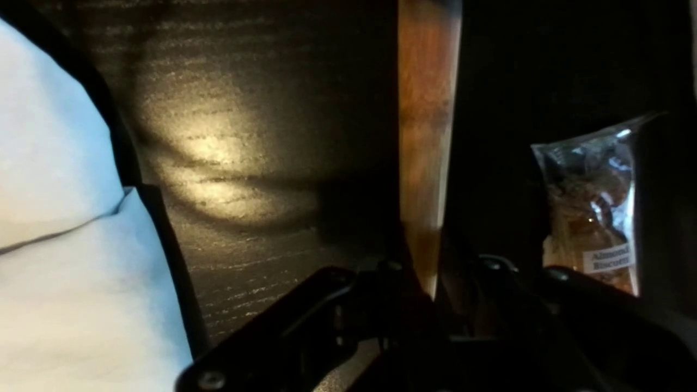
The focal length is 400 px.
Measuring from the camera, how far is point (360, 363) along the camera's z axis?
0.622ft

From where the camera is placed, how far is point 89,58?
0.15 meters

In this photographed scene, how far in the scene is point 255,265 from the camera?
0.17 m

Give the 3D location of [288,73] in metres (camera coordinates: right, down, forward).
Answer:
(-0.023, -0.047, 0.150)

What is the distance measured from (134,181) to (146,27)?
0.06m

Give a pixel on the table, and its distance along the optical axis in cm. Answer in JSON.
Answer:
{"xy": [229, 155], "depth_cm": 15.8}

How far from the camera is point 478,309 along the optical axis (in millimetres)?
116

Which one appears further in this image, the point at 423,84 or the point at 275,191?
the point at 275,191

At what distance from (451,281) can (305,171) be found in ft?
0.23

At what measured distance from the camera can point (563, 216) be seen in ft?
0.52

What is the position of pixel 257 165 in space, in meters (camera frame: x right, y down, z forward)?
(-0.038, -0.013, 0.160)

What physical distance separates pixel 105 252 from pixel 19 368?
5.9 centimetres

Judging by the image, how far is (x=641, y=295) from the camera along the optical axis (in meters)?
0.18

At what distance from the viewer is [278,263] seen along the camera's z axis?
0.569 feet

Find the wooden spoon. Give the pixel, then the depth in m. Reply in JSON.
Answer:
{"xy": [427, 136], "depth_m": 0.137}

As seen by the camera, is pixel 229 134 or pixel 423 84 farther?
pixel 229 134

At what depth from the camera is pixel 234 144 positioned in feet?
0.52

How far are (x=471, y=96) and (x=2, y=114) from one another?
6.44 inches

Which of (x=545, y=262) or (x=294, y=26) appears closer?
(x=294, y=26)
